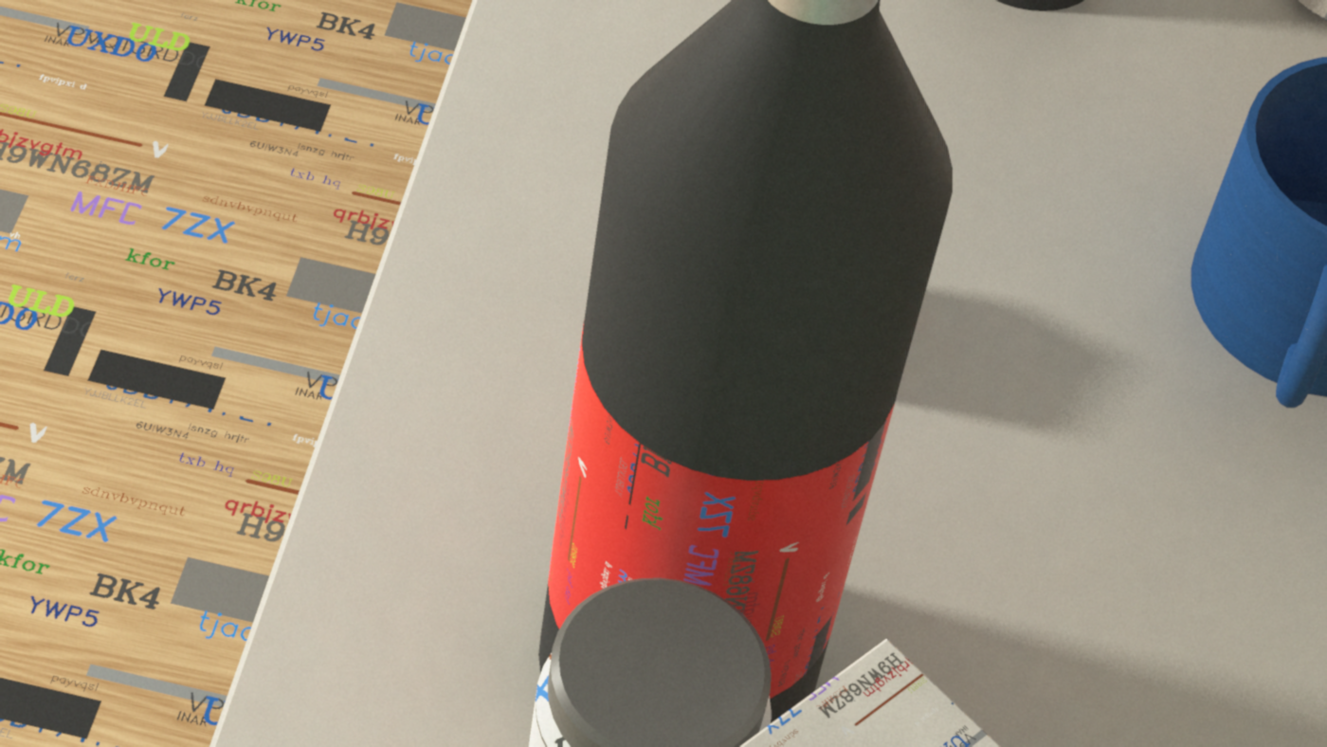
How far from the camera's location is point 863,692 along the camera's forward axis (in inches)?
29.08

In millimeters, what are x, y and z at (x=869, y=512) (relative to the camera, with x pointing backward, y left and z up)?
(-967, -68, -46)

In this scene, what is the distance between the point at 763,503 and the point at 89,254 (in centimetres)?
108.5

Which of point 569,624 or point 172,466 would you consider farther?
point 172,466

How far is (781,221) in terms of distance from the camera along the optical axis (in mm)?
708

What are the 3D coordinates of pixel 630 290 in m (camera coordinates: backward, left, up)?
(-0.743, 0.008, 0.021)

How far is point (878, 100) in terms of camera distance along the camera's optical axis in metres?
0.704

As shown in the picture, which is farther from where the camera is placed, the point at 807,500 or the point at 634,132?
the point at 807,500

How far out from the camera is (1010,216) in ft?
3.468

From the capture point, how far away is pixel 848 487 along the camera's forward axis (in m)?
0.799

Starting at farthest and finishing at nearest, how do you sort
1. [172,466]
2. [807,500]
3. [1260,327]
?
[172,466] → [1260,327] → [807,500]

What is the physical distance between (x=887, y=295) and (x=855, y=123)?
0.166 ft

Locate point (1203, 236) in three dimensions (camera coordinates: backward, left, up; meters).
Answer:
(-1.037, -0.191, 0.048)

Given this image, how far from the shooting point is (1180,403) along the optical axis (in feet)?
3.317

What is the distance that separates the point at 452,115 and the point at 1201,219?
0.900 feet

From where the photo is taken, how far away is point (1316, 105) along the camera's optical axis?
1.032m

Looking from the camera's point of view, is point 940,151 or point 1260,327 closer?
point 940,151

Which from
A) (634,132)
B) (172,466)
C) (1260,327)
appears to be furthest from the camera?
(172,466)

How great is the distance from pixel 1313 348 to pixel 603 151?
0.864 feet

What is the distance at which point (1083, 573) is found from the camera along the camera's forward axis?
37.83 inches

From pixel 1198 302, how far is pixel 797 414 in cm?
32.4

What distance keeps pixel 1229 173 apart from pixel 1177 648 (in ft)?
0.561

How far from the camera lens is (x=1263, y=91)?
1.002m
